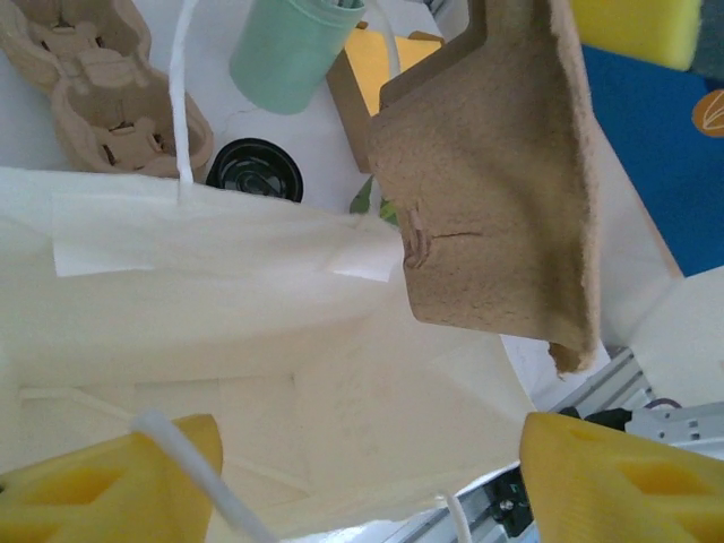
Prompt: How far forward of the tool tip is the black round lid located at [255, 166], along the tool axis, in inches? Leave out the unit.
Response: 15

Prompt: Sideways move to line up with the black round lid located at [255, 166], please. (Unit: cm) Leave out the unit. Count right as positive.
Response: -11

